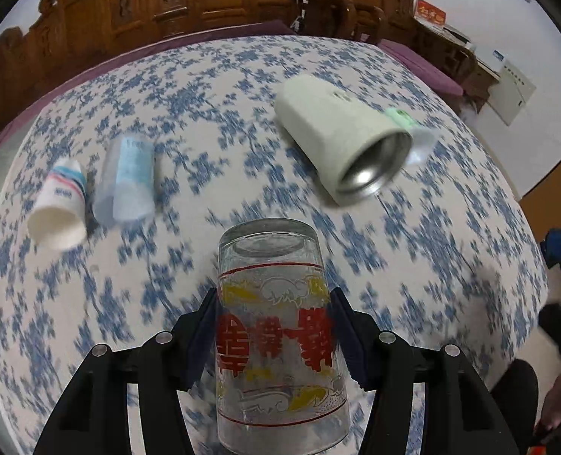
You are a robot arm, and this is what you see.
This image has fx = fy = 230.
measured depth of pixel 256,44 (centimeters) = 40.5
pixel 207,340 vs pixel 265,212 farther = pixel 265,212
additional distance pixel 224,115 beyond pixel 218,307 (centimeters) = 17.2
